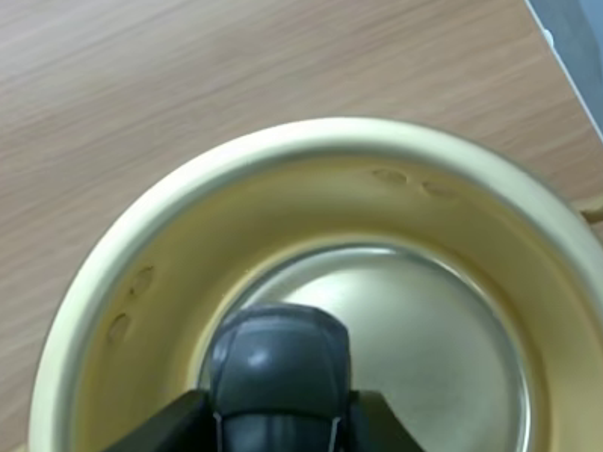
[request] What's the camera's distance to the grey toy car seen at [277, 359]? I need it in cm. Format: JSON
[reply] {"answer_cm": 10.5}
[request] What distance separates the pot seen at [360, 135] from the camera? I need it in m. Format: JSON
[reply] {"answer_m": 0.154}
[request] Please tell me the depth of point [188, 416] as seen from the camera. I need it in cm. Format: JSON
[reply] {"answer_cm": 10.2}
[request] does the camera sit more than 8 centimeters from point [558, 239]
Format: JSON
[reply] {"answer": true}
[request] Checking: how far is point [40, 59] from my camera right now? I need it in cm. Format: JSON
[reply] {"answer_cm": 24.4}
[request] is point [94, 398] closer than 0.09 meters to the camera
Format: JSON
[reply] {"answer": false}
